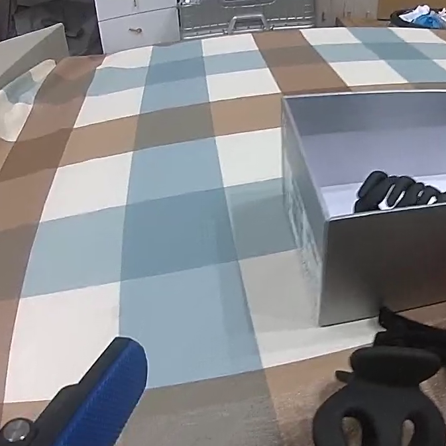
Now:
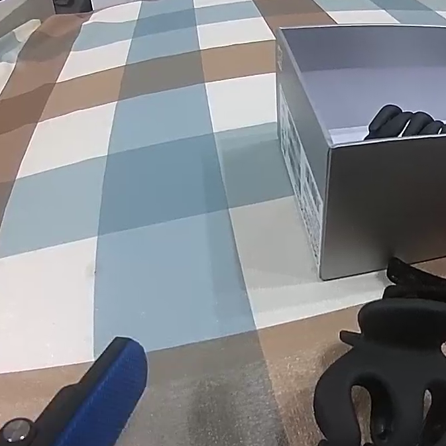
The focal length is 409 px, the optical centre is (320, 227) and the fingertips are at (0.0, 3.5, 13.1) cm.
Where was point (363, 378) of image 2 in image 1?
[353, 411]
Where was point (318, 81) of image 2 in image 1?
[318, 145]
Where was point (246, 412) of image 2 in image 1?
[253, 438]
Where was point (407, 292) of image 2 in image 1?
[395, 337]
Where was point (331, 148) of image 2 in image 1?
[327, 220]
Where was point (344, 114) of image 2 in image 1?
[342, 173]
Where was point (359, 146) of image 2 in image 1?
[350, 218]
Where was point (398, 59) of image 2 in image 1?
[393, 121]
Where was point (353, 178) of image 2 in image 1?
[346, 243]
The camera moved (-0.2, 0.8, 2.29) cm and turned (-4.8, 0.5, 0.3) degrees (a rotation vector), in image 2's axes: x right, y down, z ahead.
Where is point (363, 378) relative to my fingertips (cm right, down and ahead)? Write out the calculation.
In image 1: (353, 411)
Lens distortion: significant, but it mostly cancels in the depth
With the camera's turn undone = (353, 411) rotated by (4.8, -0.5, -0.3) degrees = (349, 371)
Parallax in x = 349 - 363 = -14 px
Pixels from centre = 349 - 320 = 29 px
Depth = (focal length · move right - pixels from centre · move ahead) / parallax = (409 · (-0.2) - 29 · 2.29) / (-14) = (-81.8 - 66.41) / (-14) = -148.21 / (-14) = 10.6 cm
Right of the camera ≈ 1.2 cm
Down from the camera ≈ 4.1 cm
From the fingertips = (right, down, depth) - fingertips = (1.2, 4.1, 10.6) - (0.0, 3.5, 13.1) = (1.2, 0.6, -2.5) cm
Would closing now pinch that exact spot? maybe
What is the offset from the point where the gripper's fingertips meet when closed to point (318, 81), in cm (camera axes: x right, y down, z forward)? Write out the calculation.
In image 1: (318, 145)
Lens distortion: too large to triangulate
Depth by eye ≈ 19.5 cm
Right of the camera ≈ -0.1 cm
Down from the camera ≈ -7.3 cm
From the fingertips = (right, down, depth) - fingertips = (-0.1, -7.3, 19.5) - (0.0, 3.5, 13.1) = (-0.1, -10.8, 6.4) cm
Would closing now pinch that exact spot? no
